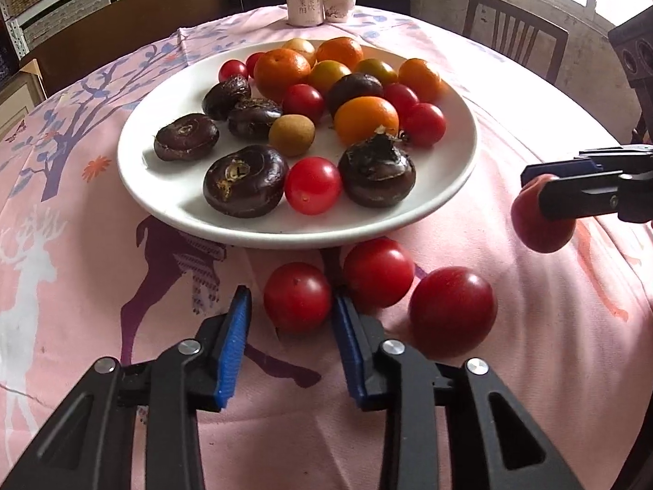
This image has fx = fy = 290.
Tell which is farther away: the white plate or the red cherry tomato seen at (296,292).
the white plate
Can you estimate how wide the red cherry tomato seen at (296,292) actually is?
2.7 centimeters
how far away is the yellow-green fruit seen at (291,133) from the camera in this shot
16.4 centimeters
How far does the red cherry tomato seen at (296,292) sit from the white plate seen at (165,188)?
10.2 centimeters
